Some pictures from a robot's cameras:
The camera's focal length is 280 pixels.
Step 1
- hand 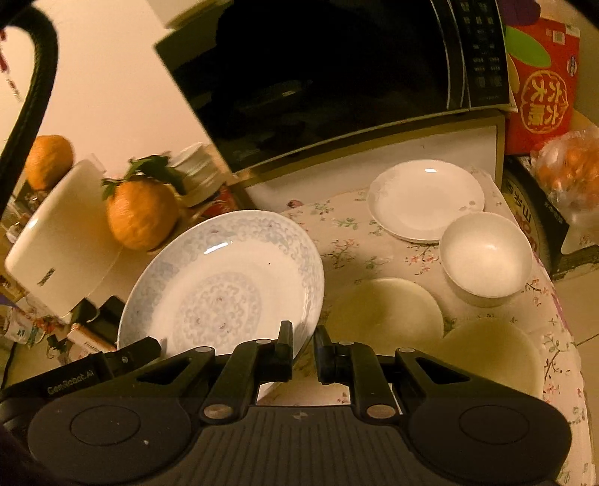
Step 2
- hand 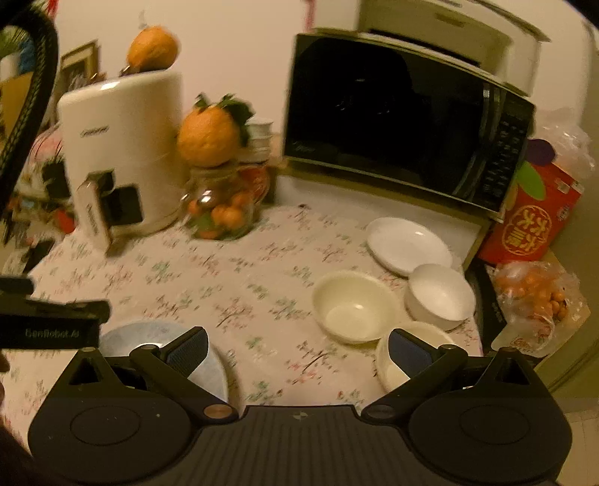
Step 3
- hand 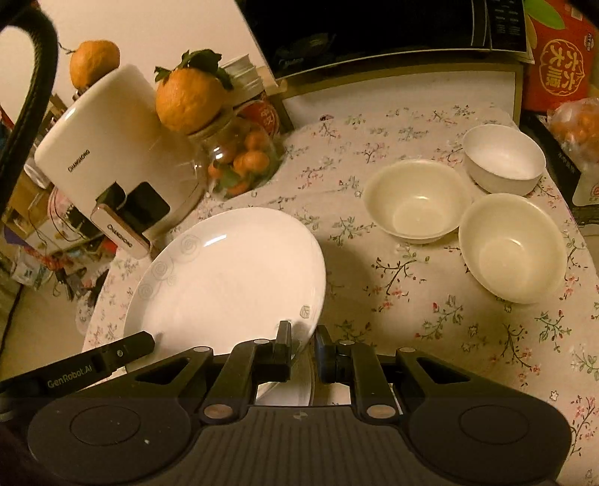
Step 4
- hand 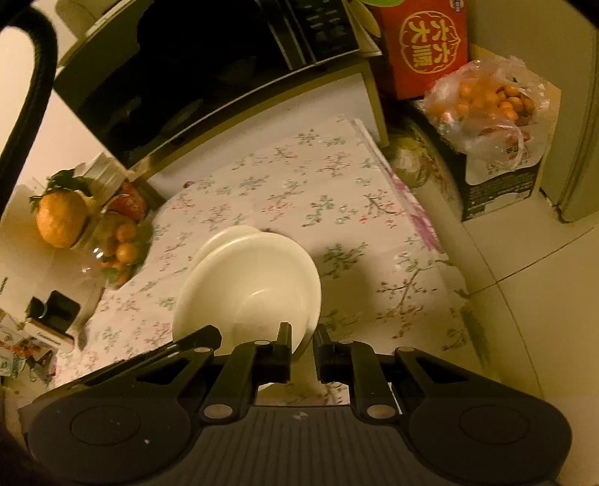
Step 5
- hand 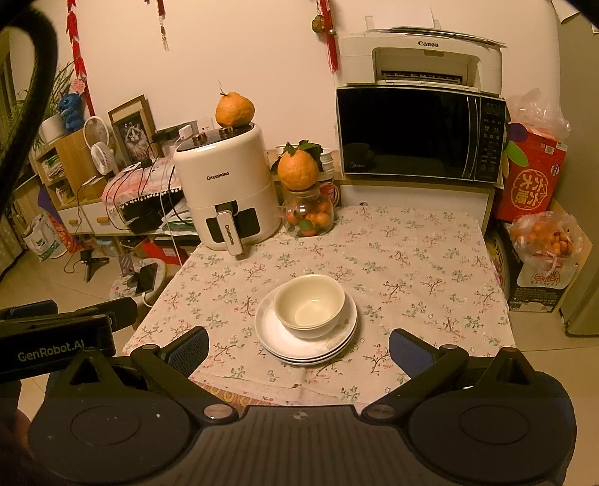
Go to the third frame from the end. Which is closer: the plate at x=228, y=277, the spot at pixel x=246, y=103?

Between the plate at x=228, y=277 and the spot at pixel x=246, y=103, the one more in the foreground is the plate at x=228, y=277.

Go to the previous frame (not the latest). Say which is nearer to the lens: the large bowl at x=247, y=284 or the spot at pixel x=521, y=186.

In the comparison between the large bowl at x=247, y=284 and the spot at pixel x=521, y=186, the closer to the camera is the large bowl at x=247, y=284.

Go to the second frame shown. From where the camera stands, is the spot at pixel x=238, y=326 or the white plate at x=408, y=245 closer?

For the spot at pixel x=238, y=326 versus the white plate at x=408, y=245, closer to the camera is the spot at pixel x=238, y=326.

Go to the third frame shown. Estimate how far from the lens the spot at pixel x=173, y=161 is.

The distance from the camera to the spot at pixel x=173, y=161 is 39.6 cm.

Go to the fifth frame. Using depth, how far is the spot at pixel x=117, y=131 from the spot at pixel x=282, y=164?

The distance from the spot at pixel x=117, y=131 to the spot at pixel x=282, y=164 is 114.5 cm.

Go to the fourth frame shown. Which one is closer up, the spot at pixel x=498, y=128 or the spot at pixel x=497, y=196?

Of the spot at pixel x=498, y=128 and the spot at pixel x=497, y=196, the shallower in depth is the spot at pixel x=498, y=128.

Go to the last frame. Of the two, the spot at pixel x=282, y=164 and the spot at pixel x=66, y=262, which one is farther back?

Between the spot at pixel x=66, y=262 and the spot at pixel x=282, y=164, the one that lies farther from the camera is the spot at pixel x=66, y=262.

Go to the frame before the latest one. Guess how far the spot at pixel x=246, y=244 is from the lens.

The estimated depth of the spot at pixel x=246, y=244 from the camera is 18.1 cm.

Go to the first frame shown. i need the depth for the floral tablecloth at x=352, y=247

In camera coordinates, the floral tablecloth at x=352, y=247 has a depth of 38.1 cm.

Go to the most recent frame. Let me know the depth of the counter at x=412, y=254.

Looking through the camera, the counter at x=412, y=254 is about 61.2 cm away.

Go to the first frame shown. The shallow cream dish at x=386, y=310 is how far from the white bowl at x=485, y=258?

The white bowl at x=485, y=258 and the shallow cream dish at x=386, y=310 sit about 14.8 cm from each other.

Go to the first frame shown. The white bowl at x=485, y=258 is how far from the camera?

The white bowl at x=485, y=258 appears at a camera distance of 28.8 cm.

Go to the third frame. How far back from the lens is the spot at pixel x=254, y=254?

The camera is separated from the spot at pixel x=254, y=254 by 20.2 cm.

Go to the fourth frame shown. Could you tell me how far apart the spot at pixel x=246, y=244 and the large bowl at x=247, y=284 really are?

The actual distance between the spot at pixel x=246, y=244 and the large bowl at x=247, y=284 is close to 3.0 cm.

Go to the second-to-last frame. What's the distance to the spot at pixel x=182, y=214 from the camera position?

Looking through the camera, the spot at pixel x=182, y=214 is about 46.2 cm away.

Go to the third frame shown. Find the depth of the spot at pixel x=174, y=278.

By my estimate, the spot at pixel x=174, y=278 is 21.2 cm from the camera.

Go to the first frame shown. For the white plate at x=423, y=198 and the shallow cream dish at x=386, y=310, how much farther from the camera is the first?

The white plate at x=423, y=198 is farther from the camera than the shallow cream dish at x=386, y=310 by 10.4 cm.

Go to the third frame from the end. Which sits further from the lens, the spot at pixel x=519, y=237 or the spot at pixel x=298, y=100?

Of the spot at pixel x=298, y=100 and the spot at pixel x=519, y=237, the one with the larger depth is the spot at pixel x=298, y=100.

